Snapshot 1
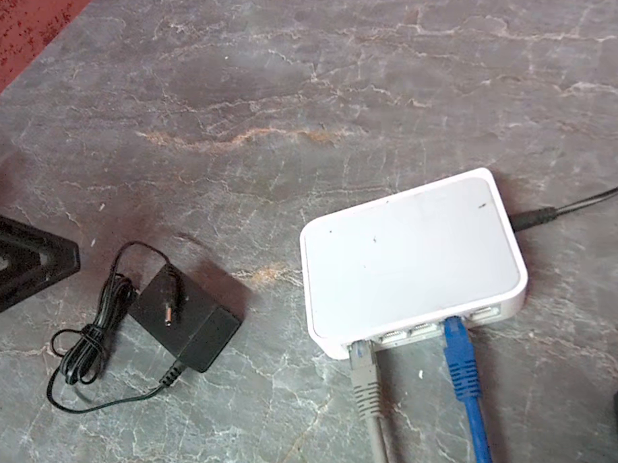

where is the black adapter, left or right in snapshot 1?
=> left
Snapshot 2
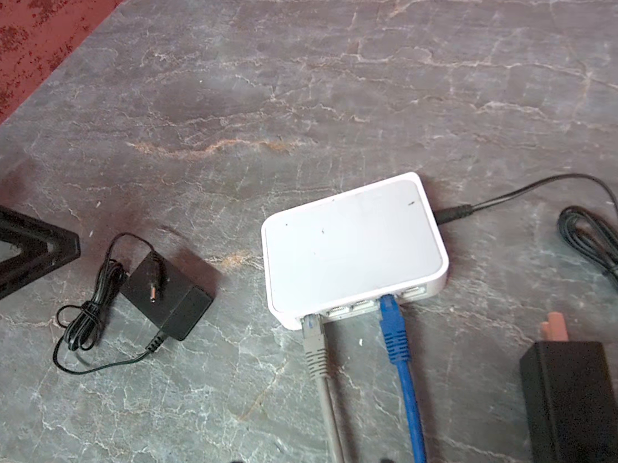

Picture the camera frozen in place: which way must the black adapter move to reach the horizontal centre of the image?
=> right
